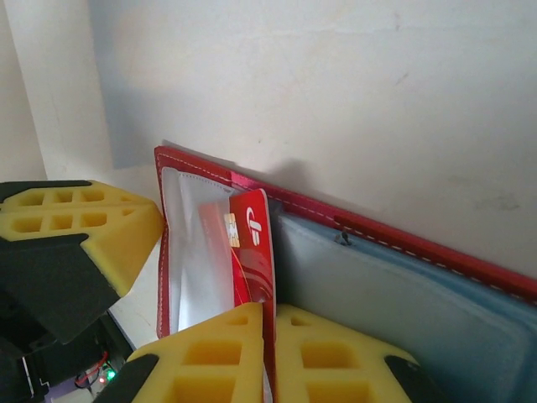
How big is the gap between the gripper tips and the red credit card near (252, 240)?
2.4 cm
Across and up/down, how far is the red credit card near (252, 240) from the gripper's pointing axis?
left: 0.5 cm, then up: 2.2 cm
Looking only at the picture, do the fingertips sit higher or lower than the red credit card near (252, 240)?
lower
